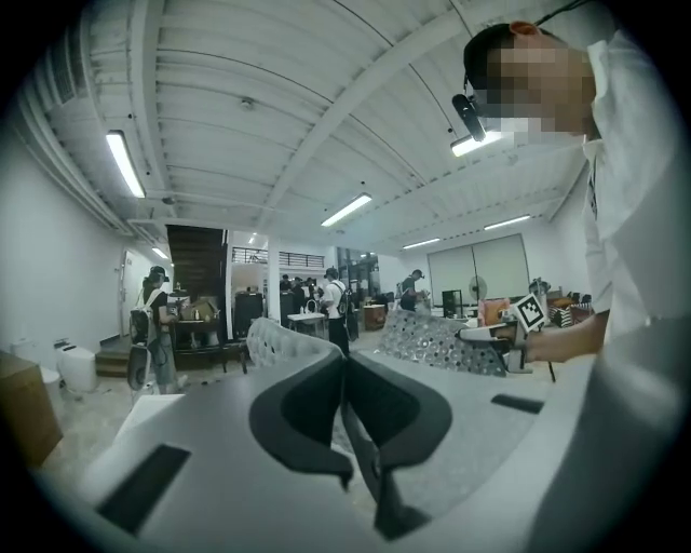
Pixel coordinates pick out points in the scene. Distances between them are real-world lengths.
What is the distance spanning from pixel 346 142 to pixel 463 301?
5279 millimetres

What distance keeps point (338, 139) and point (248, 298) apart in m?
3.197

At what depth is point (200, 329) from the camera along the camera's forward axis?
80.23 inches

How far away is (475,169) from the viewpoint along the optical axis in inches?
70.62

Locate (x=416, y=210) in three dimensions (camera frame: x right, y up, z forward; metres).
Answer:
(1.531, 1.338, 3.153)

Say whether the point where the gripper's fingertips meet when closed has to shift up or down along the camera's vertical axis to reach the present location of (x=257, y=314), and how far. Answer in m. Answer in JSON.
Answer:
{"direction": "down", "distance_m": 0.811}

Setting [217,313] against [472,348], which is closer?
[472,348]

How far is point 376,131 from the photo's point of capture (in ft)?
4.632

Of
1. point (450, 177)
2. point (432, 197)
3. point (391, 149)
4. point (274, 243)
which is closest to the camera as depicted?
point (391, 149)

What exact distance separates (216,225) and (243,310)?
1.796 meters

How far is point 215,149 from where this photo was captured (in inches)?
51.32

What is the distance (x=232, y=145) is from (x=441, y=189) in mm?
3105

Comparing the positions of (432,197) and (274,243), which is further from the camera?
(274,243)

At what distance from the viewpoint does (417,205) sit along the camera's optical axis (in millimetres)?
2971

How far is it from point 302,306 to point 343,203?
2450 mm

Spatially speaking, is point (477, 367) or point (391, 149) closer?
point (477, 367)

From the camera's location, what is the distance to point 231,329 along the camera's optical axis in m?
2.803

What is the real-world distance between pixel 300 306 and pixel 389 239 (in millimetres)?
3088

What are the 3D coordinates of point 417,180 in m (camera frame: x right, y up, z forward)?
(1.161, 1.460, 2.245)

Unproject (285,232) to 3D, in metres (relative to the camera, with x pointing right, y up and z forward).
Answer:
(-1.334, 0.930, 3.563)

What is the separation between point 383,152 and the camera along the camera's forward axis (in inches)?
67.73

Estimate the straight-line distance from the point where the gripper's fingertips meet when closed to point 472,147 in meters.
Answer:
2.099

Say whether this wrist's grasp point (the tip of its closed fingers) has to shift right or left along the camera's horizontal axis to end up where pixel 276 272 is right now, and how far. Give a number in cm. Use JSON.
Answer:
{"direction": "left", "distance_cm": 141.6}

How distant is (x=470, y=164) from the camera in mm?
1746

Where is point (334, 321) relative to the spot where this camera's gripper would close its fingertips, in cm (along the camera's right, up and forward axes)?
(-16.8, -75.2, 254.1)

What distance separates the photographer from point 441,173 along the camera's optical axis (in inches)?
79.50

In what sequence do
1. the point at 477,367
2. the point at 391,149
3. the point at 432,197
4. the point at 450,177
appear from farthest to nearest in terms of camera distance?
the point at 432,197 > the point at 450,177 > the point at 391,149 > the point at 477,367
